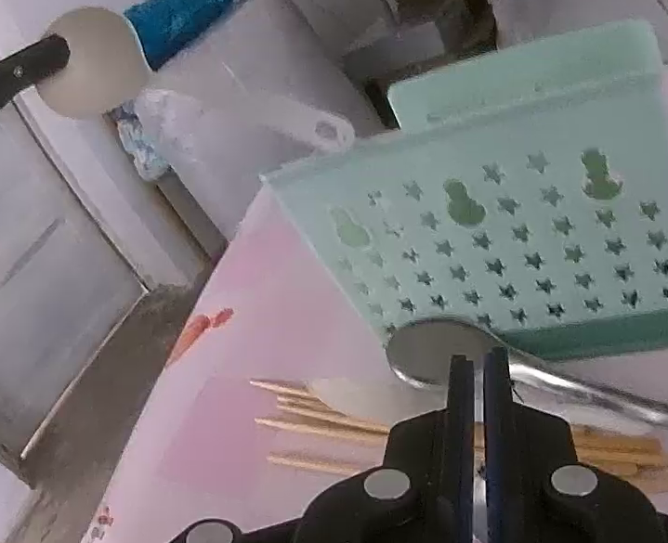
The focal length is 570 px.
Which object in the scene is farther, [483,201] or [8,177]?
[8,177]

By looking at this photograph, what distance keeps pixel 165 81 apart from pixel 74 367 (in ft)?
3.652

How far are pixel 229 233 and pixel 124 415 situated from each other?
601mm

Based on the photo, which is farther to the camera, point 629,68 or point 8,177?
point 8,177

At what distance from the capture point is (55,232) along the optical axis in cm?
175.3

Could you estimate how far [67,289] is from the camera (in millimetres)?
1783

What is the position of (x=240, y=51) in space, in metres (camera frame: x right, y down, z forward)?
(-0.209, -0.441, 1.106)

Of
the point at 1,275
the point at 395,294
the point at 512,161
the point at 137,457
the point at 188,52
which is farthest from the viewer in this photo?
the point at 1,275

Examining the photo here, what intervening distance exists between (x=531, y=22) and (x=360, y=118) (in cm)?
55.8

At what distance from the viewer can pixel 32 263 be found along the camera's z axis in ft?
5.563

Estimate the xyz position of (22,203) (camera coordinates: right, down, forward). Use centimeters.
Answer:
(-104.0, -19.5, 167.0)

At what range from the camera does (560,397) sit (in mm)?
252

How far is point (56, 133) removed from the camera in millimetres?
1631

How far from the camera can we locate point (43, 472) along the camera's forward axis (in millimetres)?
1475

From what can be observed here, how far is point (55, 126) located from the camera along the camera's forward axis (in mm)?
1610

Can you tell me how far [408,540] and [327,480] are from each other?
235 mm

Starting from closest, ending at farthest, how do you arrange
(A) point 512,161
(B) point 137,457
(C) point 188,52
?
(A) point 512,161 → (B) point 137,457 → (C) point 188,52

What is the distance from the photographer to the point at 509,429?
0.303 ft

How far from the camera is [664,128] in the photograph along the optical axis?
0.553 ft

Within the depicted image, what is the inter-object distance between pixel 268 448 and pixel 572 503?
29.1 centimetres

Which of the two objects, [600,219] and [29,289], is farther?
[29,289]

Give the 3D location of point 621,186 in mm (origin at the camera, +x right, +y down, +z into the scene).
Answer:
(107, -32, 193)

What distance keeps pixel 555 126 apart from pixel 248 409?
0.915ft
